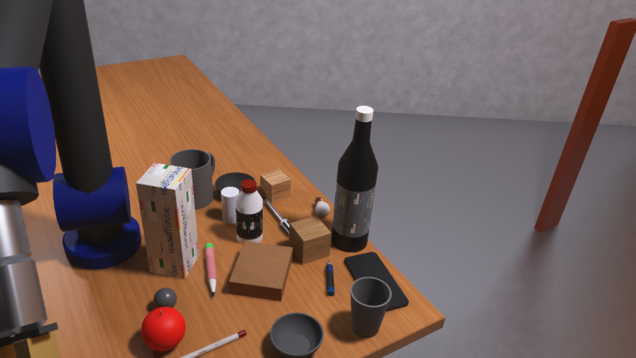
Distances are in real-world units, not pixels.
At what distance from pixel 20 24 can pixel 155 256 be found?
50.9 centimetres

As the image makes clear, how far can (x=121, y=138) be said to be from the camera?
4.509 feet

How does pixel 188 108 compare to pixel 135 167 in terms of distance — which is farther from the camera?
pixel 188 108

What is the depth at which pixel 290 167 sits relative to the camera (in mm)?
1302

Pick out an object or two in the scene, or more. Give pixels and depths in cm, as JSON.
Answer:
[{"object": "bulb", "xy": [321, 207], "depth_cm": 112.2}, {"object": "bowl", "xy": [297, 335], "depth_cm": 86.3}, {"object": "cylinder", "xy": [229, 204], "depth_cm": 107.6}, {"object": "bottle", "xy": [355, 187], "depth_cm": 96.2}]

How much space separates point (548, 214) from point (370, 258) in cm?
164.1

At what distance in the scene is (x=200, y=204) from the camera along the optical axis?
1.135 m

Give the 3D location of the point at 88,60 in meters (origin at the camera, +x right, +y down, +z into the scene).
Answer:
(-0.368, -0.189, 0.831)

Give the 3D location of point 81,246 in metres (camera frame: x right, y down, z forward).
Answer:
(-0.440, 0.126, 0.966)

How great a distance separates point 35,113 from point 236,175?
75.7 cm

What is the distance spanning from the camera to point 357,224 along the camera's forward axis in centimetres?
101.0

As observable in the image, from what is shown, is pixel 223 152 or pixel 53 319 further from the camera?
pixel 223 152

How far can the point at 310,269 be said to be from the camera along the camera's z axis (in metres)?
1.002

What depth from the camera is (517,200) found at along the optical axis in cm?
263.5

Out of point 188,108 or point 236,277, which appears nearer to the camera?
point 236,277

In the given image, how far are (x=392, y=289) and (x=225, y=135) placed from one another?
0.686 m

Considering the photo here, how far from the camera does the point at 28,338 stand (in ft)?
1.377

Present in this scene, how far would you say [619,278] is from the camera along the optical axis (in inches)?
86.47
